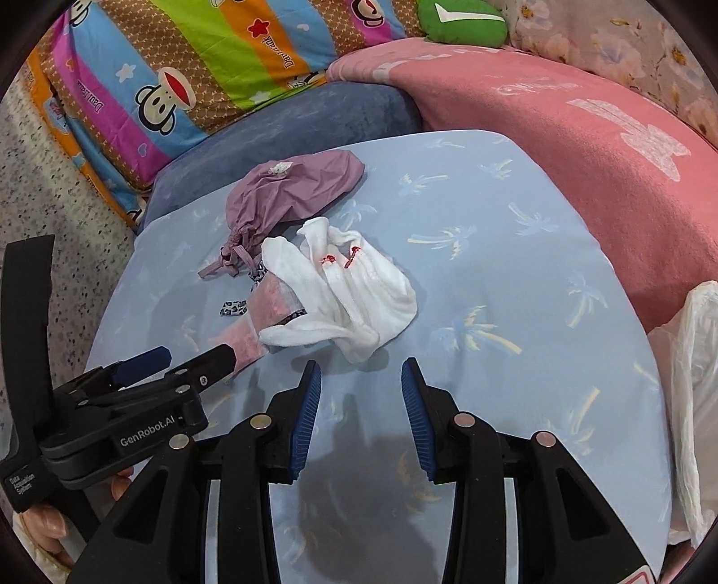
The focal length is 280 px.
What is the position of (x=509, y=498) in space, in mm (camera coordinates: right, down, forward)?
(80, 106, 106)

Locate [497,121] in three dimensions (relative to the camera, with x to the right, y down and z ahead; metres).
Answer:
(0.220, -0.290, 0.338)

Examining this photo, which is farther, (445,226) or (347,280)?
(445,226)

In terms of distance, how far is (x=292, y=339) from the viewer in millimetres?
143

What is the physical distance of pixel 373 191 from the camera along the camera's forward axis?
27.3 cm

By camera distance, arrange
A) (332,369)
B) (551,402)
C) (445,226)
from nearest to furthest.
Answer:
1. (551,402)
2. (332,369)
3. (445,226)

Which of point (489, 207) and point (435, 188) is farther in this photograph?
point (435, 188)

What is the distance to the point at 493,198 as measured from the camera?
230 mm

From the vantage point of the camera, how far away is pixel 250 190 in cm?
22.6

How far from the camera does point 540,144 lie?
0.287 m

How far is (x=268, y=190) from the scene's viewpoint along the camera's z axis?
229 millimetres

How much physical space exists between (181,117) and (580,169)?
3.214ft

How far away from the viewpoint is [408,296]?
0.179 m

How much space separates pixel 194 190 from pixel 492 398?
61.8cm

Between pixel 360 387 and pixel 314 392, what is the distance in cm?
6.4

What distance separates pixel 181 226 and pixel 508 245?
1.491 ft

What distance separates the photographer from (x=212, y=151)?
578mm

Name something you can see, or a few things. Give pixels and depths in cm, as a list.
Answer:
- white cloth (345, 292): 16.5 cm
